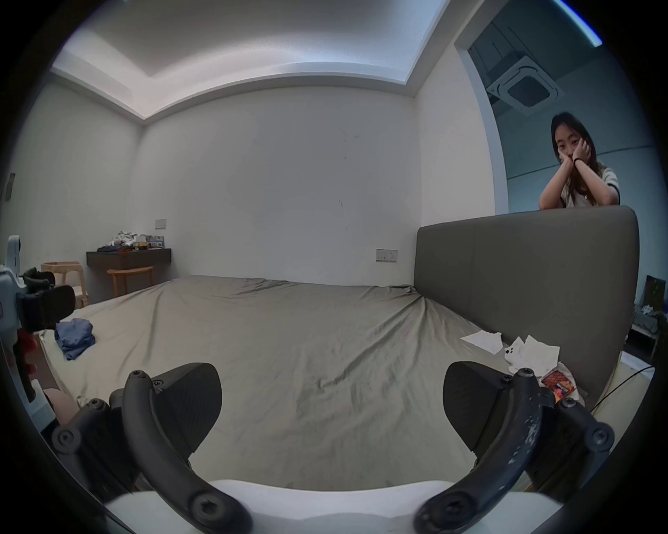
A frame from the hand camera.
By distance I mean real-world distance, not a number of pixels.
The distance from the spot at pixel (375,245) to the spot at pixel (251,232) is 3.3 feet.
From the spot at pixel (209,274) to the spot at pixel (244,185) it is 2.7 feet.
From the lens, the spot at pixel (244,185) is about 4.8 feet away.
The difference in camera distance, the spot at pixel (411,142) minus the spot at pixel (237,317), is 2.2 feet.
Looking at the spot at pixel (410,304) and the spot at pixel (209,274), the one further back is the spot at pixel (209,274).
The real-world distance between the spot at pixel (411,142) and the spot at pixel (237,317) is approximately 6.0 feet.
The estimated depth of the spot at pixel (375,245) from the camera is 5.0 feet.
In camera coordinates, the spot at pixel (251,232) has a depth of 4.9 feet.
